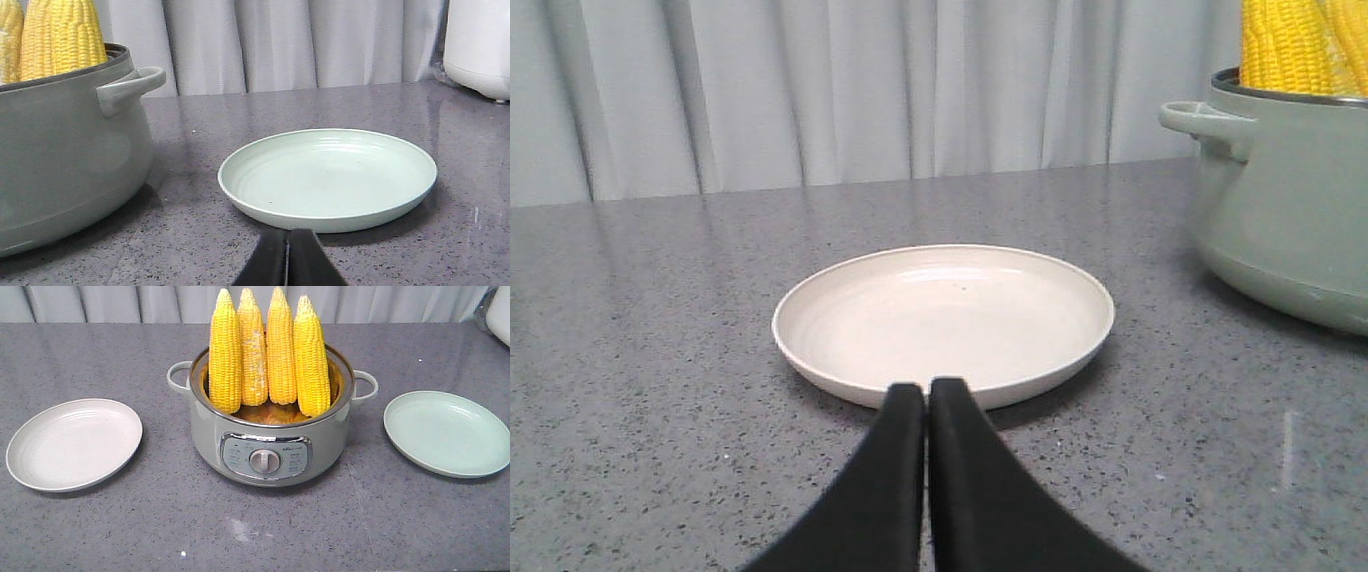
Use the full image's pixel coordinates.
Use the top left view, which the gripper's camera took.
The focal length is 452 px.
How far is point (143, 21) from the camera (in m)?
0.758
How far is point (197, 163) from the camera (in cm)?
51.5
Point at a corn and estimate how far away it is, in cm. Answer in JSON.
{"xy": [55, 16], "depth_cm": 41.4}
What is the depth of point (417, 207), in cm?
38.9
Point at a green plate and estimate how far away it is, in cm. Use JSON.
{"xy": [328, 175], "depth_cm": 44.4}
